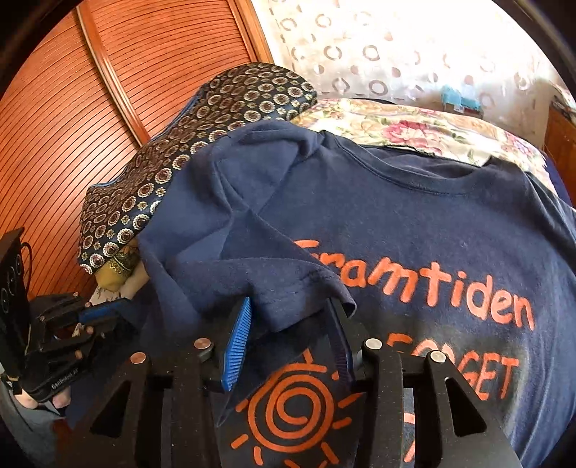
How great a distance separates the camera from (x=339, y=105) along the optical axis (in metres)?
0.975

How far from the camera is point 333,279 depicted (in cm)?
12.5

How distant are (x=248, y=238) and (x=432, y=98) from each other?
178.4 cm

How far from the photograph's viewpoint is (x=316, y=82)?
153.6 centimetres

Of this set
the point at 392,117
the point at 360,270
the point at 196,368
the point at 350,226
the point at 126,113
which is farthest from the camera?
the point at 392,117

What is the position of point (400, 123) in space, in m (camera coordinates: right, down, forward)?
(0.481, -0.520, 0.767)

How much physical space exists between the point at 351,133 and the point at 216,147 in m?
0.756

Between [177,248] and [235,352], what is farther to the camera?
[177,248]

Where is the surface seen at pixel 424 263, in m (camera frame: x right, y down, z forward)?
(0.097, 0.013, 0.139)

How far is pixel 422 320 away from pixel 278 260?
0.099 meters

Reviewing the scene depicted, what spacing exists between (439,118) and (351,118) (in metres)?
0.431

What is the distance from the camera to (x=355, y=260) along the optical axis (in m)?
0.157

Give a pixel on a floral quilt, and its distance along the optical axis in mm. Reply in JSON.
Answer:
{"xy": [395, 126], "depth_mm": 758}

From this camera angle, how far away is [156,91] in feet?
1.729

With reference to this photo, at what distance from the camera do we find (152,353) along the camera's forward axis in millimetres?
145

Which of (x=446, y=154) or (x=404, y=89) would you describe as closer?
(x=446, y=154)

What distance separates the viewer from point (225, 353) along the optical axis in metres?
0.074

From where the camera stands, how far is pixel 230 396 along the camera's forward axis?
4.53 inches
